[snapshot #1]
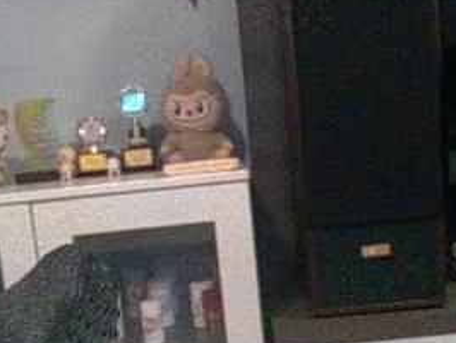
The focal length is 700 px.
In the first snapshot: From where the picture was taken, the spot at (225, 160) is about 121.4 centimetres away.
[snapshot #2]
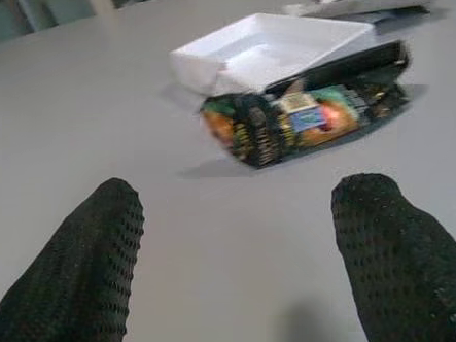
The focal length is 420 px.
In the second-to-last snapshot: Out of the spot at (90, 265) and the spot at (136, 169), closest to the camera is the spot at (90, 265).
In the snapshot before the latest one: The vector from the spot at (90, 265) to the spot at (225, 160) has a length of 112.2 centimetres.
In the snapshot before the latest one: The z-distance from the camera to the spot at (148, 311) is 116.0 centimetres.
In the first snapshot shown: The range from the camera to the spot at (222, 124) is 139.5 centimetres.
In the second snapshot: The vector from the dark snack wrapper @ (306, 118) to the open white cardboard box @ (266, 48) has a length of 18.0 centimetres.
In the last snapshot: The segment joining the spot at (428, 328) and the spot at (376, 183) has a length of 3.4 centimetres.
